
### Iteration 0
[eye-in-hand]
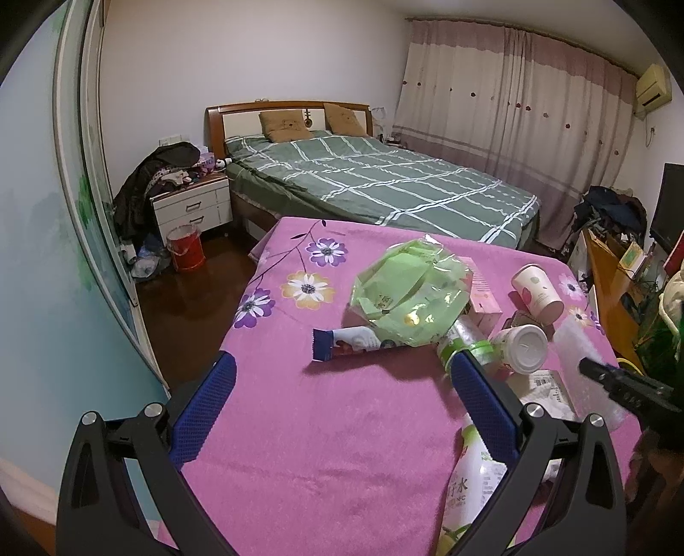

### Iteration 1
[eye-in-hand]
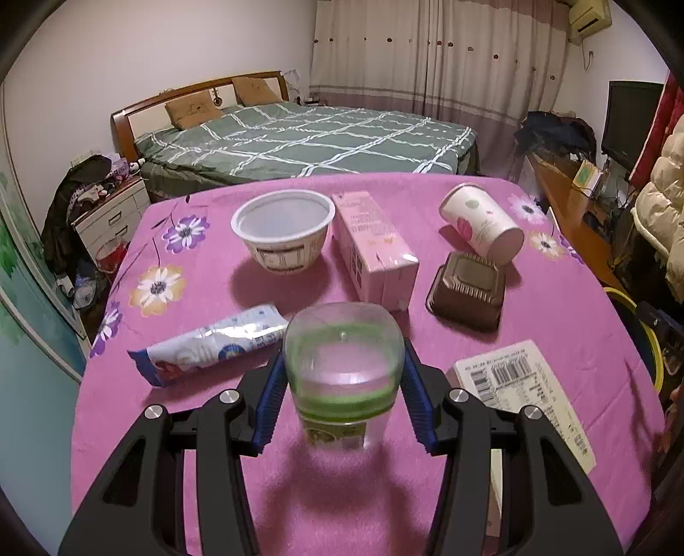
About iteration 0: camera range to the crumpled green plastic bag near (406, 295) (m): 0.3
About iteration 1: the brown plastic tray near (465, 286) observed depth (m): 0.2

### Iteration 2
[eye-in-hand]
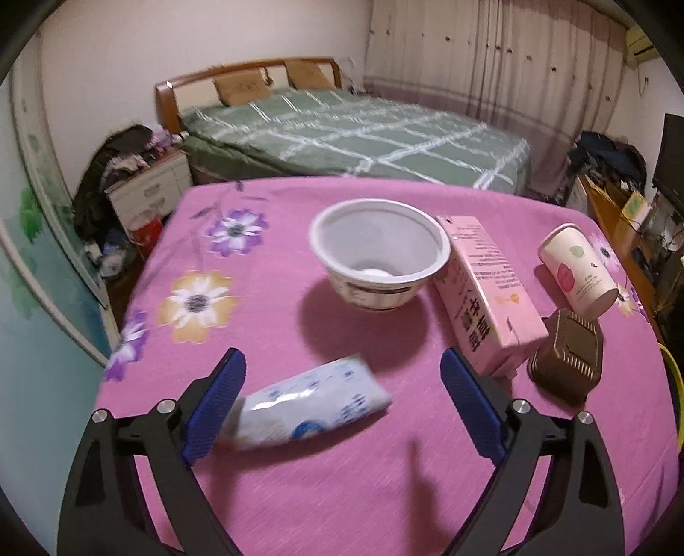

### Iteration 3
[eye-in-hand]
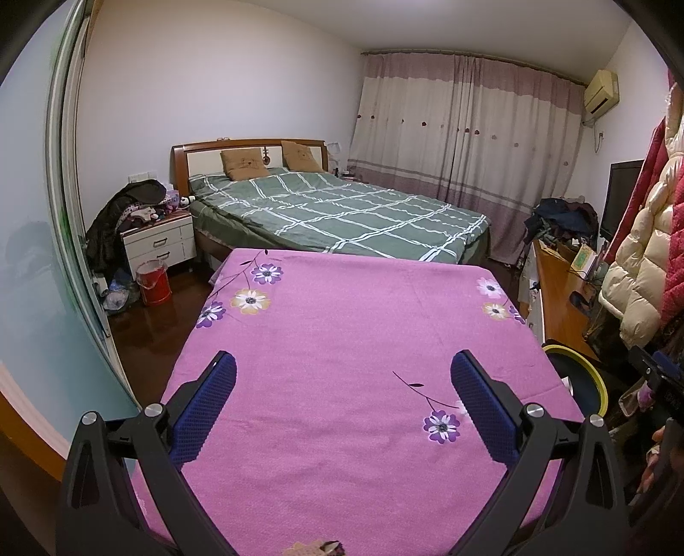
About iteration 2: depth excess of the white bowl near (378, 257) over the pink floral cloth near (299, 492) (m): 0.1
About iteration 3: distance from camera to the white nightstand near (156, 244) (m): 1.6
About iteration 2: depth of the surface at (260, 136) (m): 1.1
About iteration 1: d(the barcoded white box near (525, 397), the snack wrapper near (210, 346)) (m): 0.2
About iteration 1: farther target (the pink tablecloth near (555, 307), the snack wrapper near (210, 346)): pink tablecloth
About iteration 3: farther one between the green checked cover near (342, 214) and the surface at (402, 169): surface at (402, 169)
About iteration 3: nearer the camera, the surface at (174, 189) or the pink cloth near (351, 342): pink cloth near (351, 342)
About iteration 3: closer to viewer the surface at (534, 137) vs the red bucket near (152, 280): red bucket near (152, 280)
